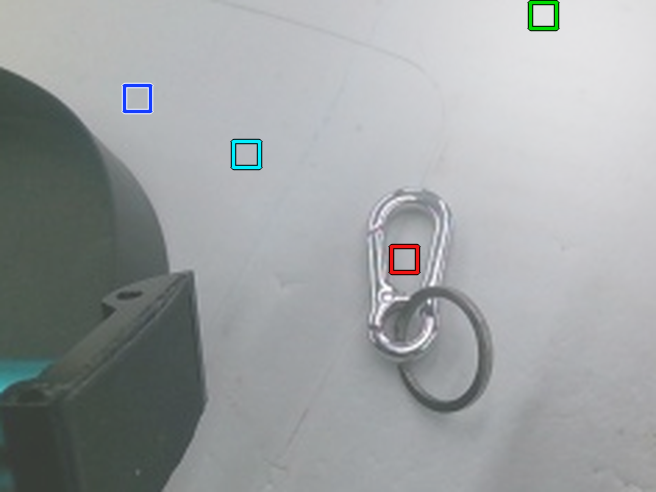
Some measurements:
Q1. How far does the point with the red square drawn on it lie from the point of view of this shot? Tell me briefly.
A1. About 6.5 in.

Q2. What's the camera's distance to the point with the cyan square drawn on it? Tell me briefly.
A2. Estimated at 7.4 in.

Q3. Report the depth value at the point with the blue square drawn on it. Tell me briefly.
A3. About 8.1 in.

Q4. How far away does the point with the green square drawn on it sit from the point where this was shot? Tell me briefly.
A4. Around 7.4 in.

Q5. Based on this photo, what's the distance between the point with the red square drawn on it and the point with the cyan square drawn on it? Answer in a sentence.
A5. My estimate is 2.4 in.

